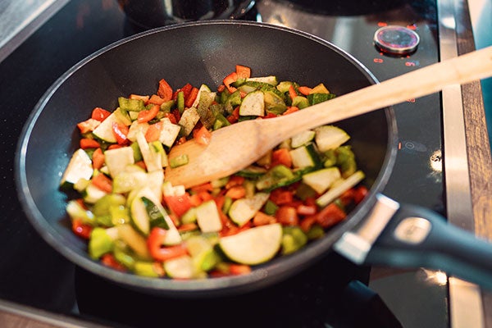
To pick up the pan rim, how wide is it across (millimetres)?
229 mm
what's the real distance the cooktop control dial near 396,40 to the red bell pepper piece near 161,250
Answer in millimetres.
344 mm
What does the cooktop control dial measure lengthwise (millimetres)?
45 mm
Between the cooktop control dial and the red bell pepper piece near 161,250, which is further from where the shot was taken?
the cooktop control dial
